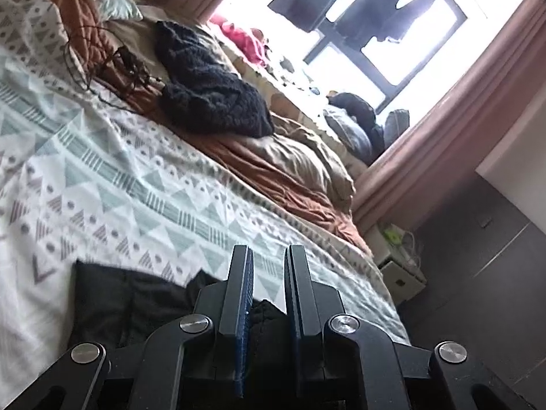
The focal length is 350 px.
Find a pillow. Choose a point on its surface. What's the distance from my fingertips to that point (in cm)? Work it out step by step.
Where the fingertips would meet: at (264, 253), depth ≈ 13.1 cm
Pillow: at (341, 122), depth ≈ 216.7 cm
Forward = object depth − fingertip depth = 216.7 − 13.1 = 203.6 cm
Right of the fingertips ≈ 47.7 cm
Down from the fingertips ≈ -27.8 cm
Straight-line distance = √(forward² + right² + down²) = √(203.6² + 47.7² + (-27.8)²) = 211.0 cm
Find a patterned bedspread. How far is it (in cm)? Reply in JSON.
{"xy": [69, 177], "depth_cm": 56.6}
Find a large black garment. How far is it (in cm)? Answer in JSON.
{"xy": [306, 0], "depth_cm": 200.8}
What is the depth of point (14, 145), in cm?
49.7
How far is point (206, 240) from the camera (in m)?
0.75
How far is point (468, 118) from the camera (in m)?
1.86
